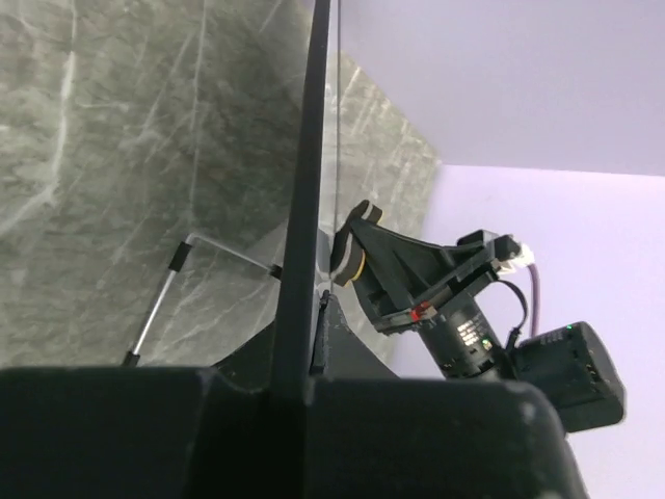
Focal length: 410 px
Could you figure out which of the spot at pixel (61, 409) and the spot at pixel (70, 271) is farther away?
The spot at pixel (70, 271) sits farther back.
For this image, is the spot at pixel (182, 398) less than 1.7 centimetres away from the camera? True or false?
false
Which has the larger distance to the camera, the spot at pixel (547, 362) or the spot at pixel (606, 460)?
The spot at pixel (606, 460) is farther.
Depth-wise, which is further back, the spot at pixel (422, 217) or the spot at pixel (460, 371)?
The farther one is the spot at pixel (422, 217).
